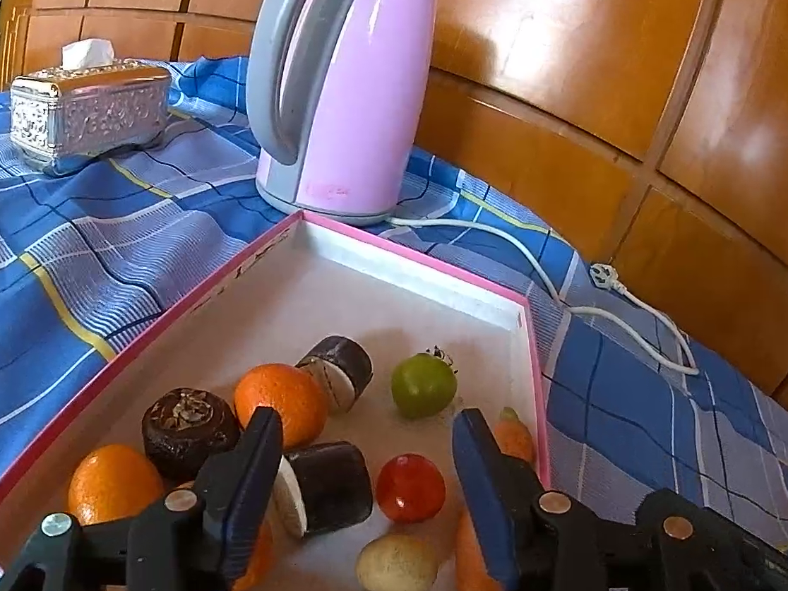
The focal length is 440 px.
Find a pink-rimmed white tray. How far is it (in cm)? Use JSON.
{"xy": [411, 274], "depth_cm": 32.1}
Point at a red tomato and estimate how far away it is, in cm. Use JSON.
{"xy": [411, 486], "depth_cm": 16.1}
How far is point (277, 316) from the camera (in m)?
0.256
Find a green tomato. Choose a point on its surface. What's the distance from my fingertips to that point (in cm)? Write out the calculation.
Where the fingertips would meet: at (364, 414), depth: about 13.1 cm
Green tomato: at (422, 387), depth: about 21.1 cm
Forward = object depth - fingertip depth = 21.1 - 13.1 = 8.0 cm
Right of the fingertips: about 2.8 cm
Down from the fingertips: about 0.7 cm
Straight-line distance = sqrt(forward^2 + right^2 + down^2) = sqrt(8.0^2 + 2.8^2 + 0.7^2) = 8.5 cm
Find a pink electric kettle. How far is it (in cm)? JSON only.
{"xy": [344, 82], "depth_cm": 31.6}
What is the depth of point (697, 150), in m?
0.387
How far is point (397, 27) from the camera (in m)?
0.301
